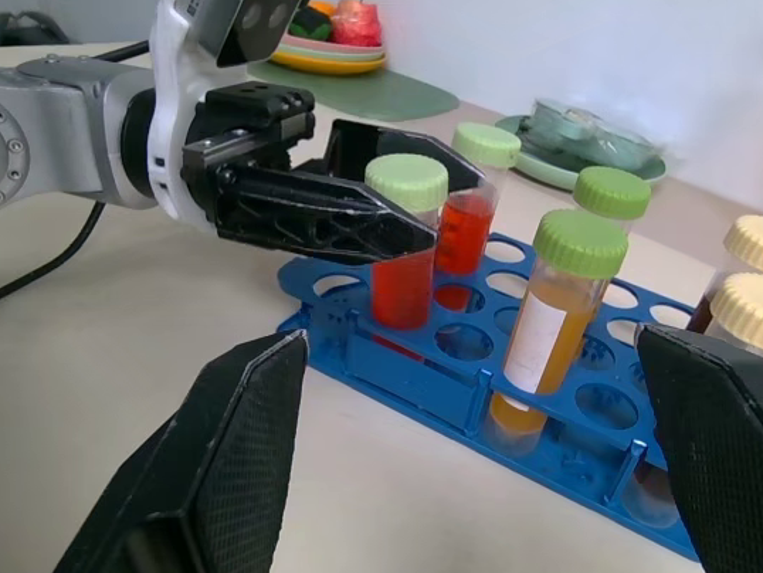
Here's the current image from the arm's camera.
[request] What's the green cap at pixel (579, 243)'s width?
A. 3 cm
B. 5 cm
[reply] A
[request] Estimate the real-world distance between the green cap at pixel (579, 243) and the white label at pixel (542, 321).
A. 3 cm
B. 5 cm
[reply] A
[request] 3 cm wide hole, the white label at pixel (542, 321) pass or not
A. Yes
B. No
[reply] A
